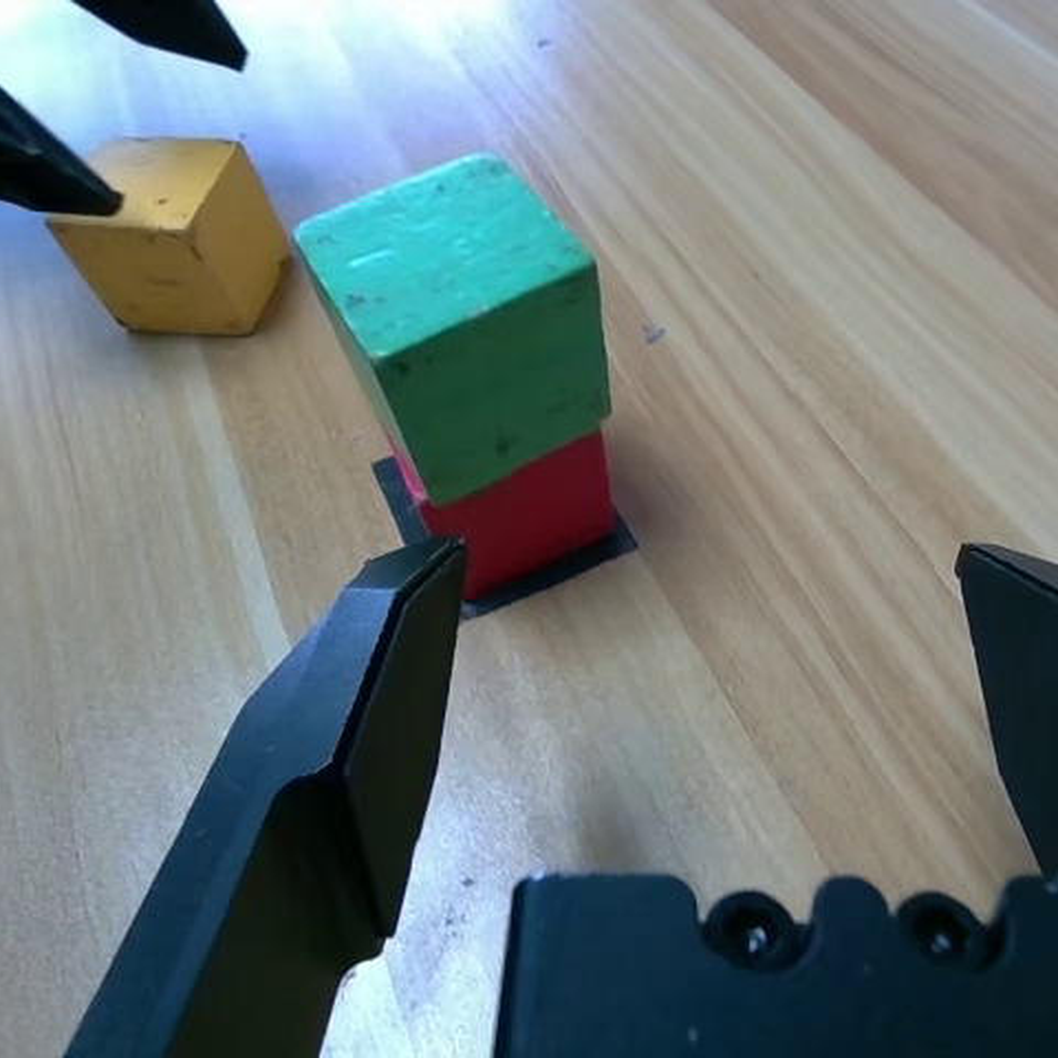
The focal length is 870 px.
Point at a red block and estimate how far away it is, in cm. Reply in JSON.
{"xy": [552, 508], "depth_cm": 18.7}
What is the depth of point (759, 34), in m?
0.329
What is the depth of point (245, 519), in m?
0.214
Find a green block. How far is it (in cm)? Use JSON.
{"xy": [459, 292], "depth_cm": 13.9}
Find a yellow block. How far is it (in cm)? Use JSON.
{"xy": [190, 258], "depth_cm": 22.7}
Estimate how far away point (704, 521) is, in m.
0.208
